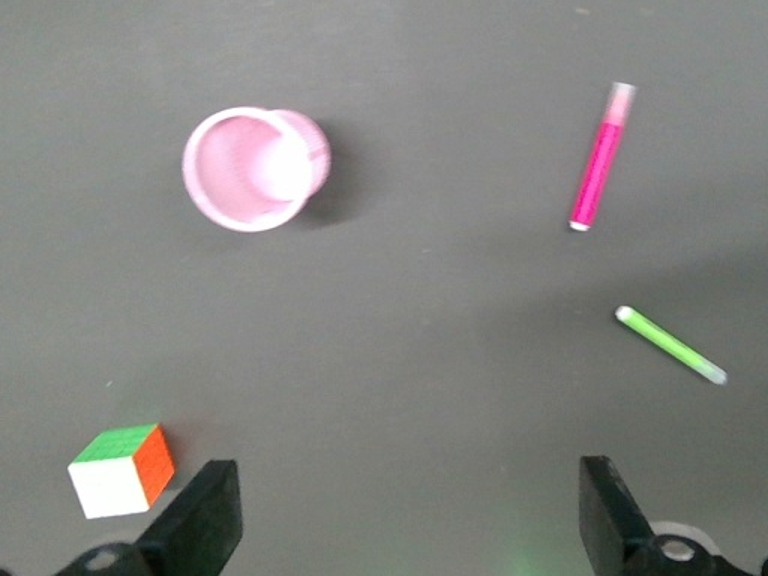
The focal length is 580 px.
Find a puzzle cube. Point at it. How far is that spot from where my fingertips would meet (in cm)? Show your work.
Where the fingertips would meet: at (412, 496), depth: about 16.4 cm
Puzzle cube: at (122, 468), depth: about 53.7 cm
Ahead = object depth - fingertip depth = 53.7 - 16.4 = 37.3 cm
Right of the fingertips: about -29.4 cm
Down from the fingertips: about 11.7 cm
Distance = sqrt(ahead^2 + right^2 + down^2) = sqrt(37.3^2 + (-29.4)^2 + 11.7^2) = 48.9 cm
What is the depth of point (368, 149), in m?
0.515
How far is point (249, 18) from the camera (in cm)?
48.2
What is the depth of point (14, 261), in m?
0.537
